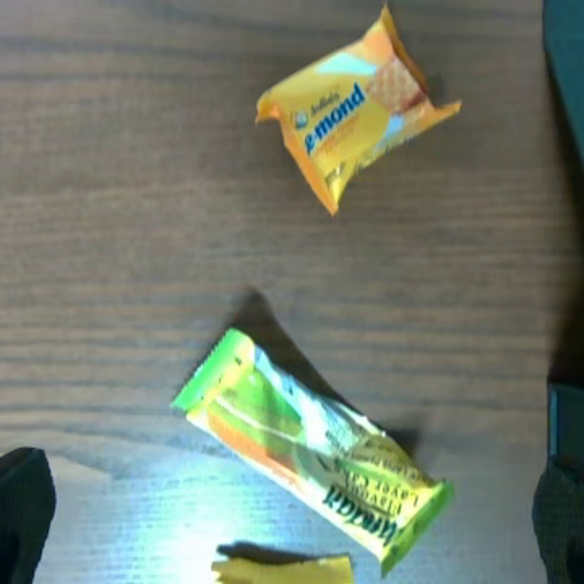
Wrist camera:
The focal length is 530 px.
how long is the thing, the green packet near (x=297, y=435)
About 11.6 cm.
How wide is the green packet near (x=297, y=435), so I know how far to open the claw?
About 4.6 cm.
